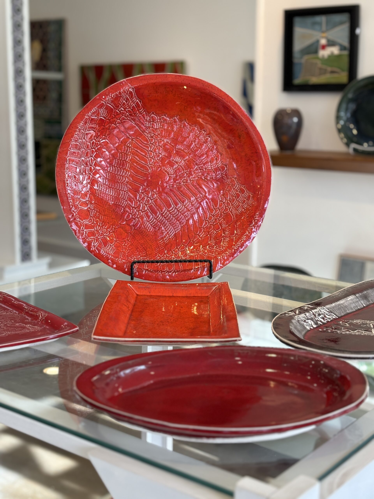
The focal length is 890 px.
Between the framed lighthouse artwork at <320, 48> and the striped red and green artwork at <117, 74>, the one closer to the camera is the framed lighthouse artwork.
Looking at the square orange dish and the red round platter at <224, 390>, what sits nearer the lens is the red round platter.
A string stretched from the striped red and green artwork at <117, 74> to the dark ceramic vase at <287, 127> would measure 7.0 feet.
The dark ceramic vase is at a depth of 9.3 feet.
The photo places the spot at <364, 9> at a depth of 8.9 feet.
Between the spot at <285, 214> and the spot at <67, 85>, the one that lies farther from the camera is the spot at <67, 85>.
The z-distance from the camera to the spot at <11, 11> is 9.9 feet.
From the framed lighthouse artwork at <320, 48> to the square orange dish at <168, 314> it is 5.2 feet.
